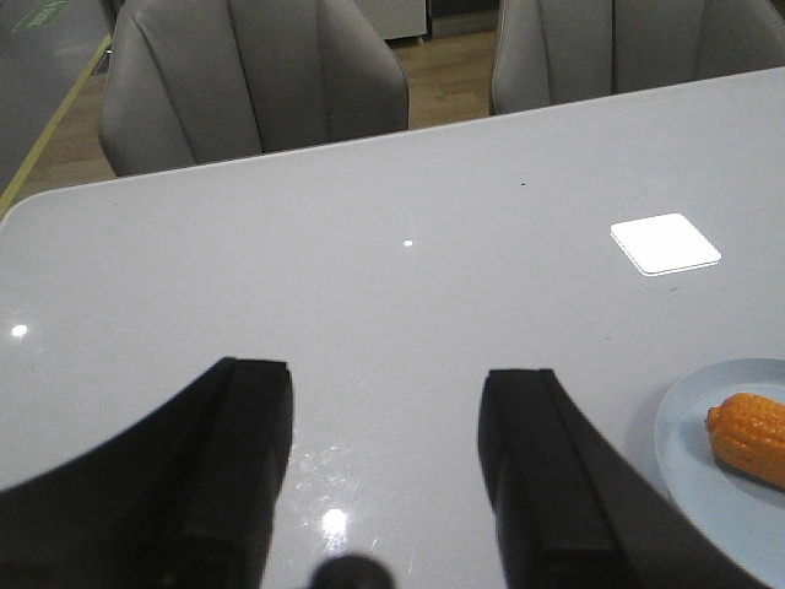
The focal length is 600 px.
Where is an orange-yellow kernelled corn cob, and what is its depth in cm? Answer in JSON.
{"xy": [745, 428], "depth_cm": 38.5}
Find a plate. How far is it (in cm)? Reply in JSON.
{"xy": [737, 509], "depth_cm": 38.2}
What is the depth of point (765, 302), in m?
0.52
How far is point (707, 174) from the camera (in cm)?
68.8
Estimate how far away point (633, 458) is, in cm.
41.8
